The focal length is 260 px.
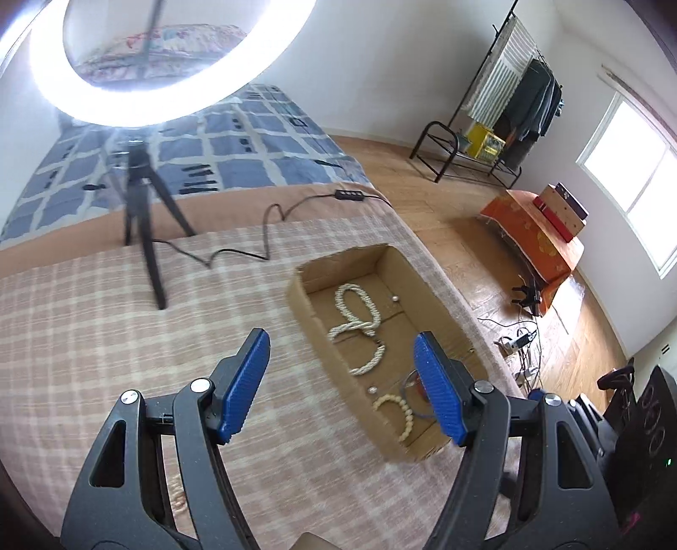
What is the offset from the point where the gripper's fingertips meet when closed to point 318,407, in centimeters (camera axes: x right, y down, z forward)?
(-2.4, 12.3, 13.1)

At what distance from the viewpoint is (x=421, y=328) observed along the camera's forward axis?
36.9cm

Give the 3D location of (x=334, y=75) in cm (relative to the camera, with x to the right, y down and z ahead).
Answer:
(-3.4, -116.7, 128.1)

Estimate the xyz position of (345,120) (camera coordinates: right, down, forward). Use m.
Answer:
(0.040, -1.011, 1.608)

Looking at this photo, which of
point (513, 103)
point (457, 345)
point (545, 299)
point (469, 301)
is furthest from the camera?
point (513, 103)

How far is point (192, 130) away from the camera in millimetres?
599

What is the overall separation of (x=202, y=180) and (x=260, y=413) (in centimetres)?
45.3

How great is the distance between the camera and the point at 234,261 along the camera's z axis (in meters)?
0.351

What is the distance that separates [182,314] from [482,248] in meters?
1.457

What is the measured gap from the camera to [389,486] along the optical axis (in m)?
0.216

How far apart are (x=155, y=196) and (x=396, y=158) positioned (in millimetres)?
1692

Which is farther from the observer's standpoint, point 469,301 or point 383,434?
point 469,301

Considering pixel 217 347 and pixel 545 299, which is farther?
pixel 545 299

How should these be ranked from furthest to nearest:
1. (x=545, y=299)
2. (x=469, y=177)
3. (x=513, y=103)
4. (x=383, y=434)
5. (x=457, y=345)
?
(x=469, y=177)
(x=513, y=103)
(x=545, y=299)
(x=457, y=345)
(x=383, y=434)

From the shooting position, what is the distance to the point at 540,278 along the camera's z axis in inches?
49.91

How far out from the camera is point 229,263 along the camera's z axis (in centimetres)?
34.6

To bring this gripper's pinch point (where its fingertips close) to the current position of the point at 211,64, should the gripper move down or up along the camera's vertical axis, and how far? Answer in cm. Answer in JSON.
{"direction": "up", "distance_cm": 20.1}

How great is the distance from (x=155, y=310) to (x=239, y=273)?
12.9 centimetres

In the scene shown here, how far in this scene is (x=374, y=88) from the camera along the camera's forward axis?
1462 mm

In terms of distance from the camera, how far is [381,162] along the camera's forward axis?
1.599 metres

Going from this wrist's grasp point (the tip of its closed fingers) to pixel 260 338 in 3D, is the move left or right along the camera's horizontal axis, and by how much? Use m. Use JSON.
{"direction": "left", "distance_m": 0.033}

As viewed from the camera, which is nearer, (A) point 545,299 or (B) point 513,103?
(A) point 545,299

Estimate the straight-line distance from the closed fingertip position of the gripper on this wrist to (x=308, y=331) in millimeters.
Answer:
175

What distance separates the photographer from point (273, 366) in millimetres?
278

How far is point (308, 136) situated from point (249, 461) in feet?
2.764

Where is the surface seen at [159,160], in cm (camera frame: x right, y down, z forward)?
(-42.2, -24.9, 46.8)

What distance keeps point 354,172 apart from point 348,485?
67.6 cm
